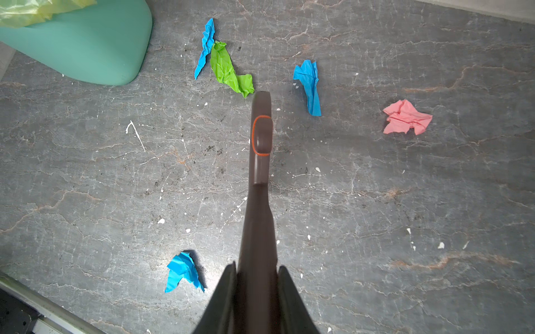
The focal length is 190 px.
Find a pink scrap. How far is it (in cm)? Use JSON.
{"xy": [404, 118], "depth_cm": 30.2}
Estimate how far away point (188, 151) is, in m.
0.35
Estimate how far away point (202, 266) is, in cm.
31.4
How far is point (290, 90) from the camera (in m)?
0.34
